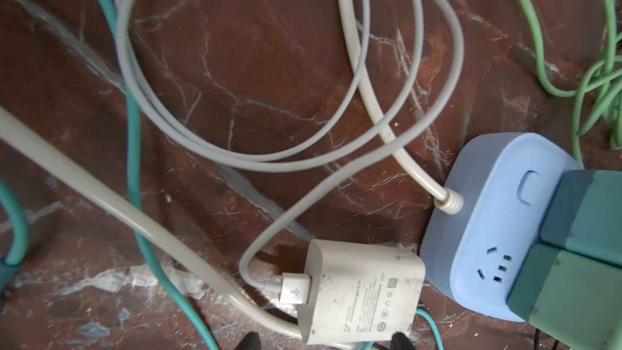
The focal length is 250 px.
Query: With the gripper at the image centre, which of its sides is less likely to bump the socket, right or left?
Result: Left.
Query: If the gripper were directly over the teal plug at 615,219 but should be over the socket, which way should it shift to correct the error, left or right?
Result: Left.
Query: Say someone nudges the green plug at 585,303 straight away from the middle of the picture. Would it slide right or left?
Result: Right.
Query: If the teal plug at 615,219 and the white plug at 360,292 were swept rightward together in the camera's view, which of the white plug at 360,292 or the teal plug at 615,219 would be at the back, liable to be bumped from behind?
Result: The white plug.
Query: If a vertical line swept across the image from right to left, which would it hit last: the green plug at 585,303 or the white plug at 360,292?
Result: The white plug.
